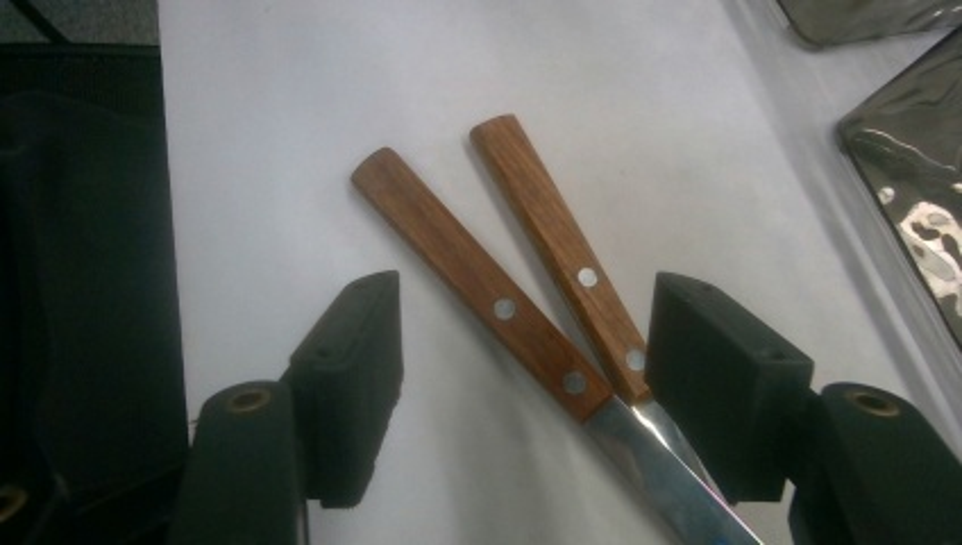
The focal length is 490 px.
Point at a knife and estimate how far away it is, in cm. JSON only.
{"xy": [695, 514], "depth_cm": 12.9}
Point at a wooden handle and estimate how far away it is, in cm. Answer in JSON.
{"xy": [386, 180], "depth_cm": 14.5}
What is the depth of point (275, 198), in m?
0.152
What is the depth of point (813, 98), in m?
0.195
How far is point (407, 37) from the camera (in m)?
0.177
